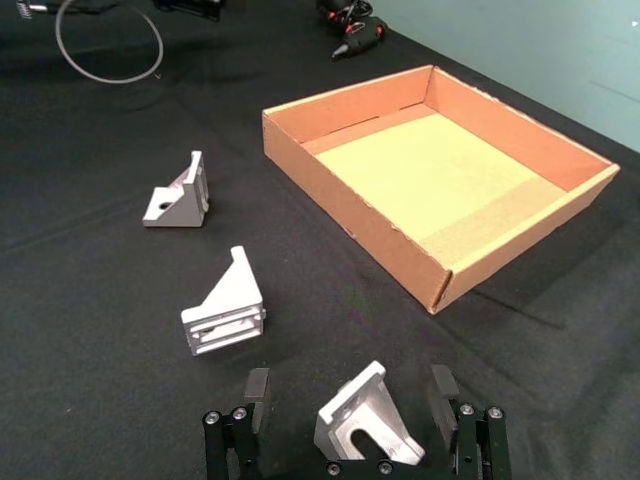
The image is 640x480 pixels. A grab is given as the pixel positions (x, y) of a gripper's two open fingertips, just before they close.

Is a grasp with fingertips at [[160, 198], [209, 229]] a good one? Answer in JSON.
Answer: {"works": true}

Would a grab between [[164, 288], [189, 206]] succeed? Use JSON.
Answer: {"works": false, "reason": "finger_hits_object"}

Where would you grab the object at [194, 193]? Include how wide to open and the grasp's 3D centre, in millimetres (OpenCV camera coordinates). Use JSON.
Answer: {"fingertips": [[171, 239], [207, 170]], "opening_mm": 73, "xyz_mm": [-89, -27, 275]}

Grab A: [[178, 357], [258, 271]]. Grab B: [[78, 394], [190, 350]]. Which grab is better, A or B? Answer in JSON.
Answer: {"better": "A", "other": "finger_hits_object"}

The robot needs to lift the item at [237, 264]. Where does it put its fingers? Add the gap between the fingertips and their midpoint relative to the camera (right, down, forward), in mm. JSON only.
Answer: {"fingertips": [[176, 322], [271, 303]], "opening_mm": 53, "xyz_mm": [-53, 40, 221]}

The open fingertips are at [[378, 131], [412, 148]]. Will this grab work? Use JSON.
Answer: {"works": false, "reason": "misses"}

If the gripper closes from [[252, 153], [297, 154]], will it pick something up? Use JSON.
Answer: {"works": true}

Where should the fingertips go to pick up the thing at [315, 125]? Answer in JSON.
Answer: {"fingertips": [[510, 224], [549, 257]]}

